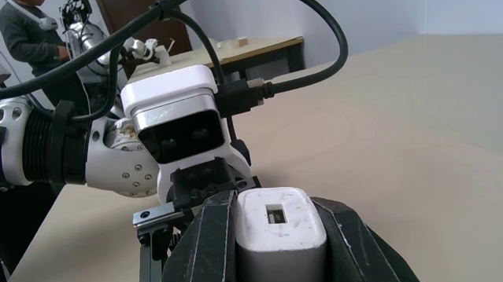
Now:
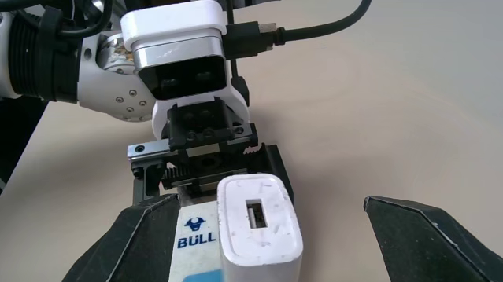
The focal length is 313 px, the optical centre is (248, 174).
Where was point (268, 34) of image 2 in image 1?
[256, 89]
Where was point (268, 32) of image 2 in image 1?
[256, 86]
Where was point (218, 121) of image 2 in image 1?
[220, 177]
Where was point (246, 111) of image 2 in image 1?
[248, 169]
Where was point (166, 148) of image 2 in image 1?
[171, 211]
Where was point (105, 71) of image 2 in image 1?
[111, 149]
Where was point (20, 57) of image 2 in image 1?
[29, 147]
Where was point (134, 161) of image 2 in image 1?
[139, 228]
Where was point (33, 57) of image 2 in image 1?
[41, 146]
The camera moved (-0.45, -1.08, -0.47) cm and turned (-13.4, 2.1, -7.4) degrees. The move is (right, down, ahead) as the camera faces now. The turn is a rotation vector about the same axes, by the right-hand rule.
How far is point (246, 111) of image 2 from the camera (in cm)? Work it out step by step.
Match in image 1: (248, 169)
Lens distortion: small
Without the rotation = (248, 169) rotated by (13.4, -2.1, 7.4) degrees = (242, 94)
Disparity in y = 94 - 111 = -17 px
Pixels from centre = 94 - 174 = -80 px
Depth = (focal length * move down - pixels from centre * move ahead) / disparity = (313 * (-1.08) - (-80) * (-0.47)) / (-17) = (-338.04 - 37.6) / (-17) = -375.64 / (-17) = 22.1 cm
